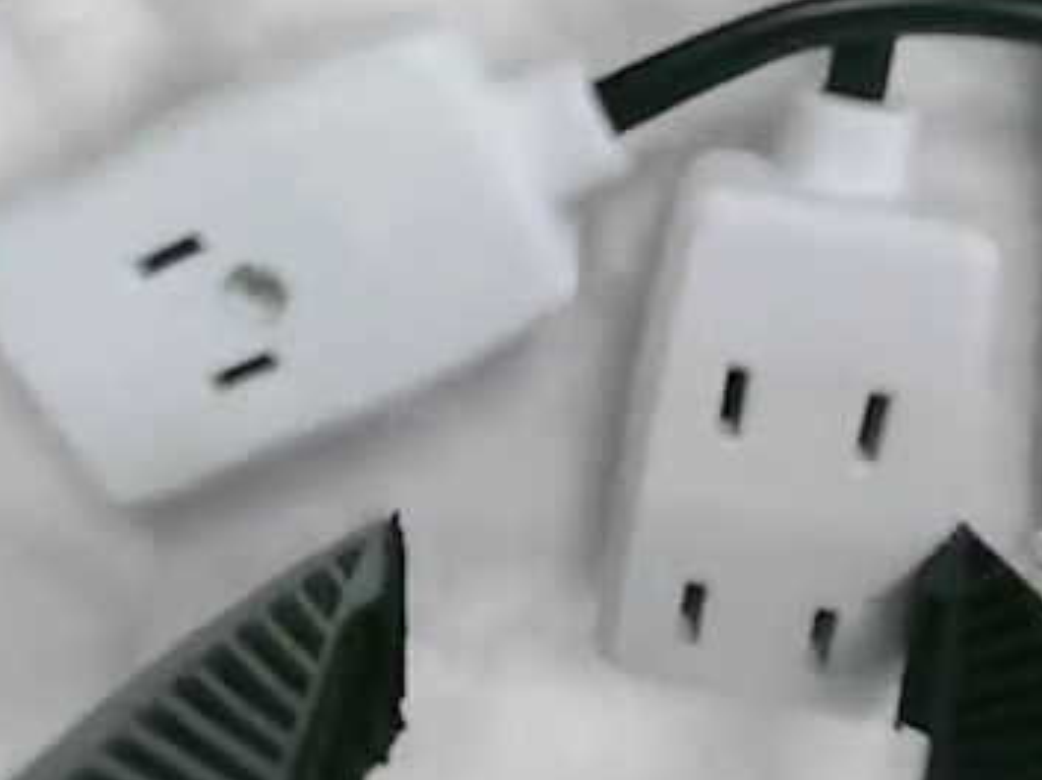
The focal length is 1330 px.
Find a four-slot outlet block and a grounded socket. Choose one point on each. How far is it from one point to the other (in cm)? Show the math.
Four-slot outlet block: pixel (792, 426), depth: about 12.3 cm
Grounded socket: pixel (264, 261), depth: about 11.9 cm
Gap across the image: about 5.1 cm
Depth gap = 12.3 - 11.9 = 0.4 cm
Distance = sqrt(gap across the image^2 + depth gap^2) = sqrt(5.1^2 + 0.4^2) = 5.1 cm
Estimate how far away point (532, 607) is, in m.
0.15
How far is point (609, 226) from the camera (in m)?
0.14
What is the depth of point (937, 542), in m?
0.12
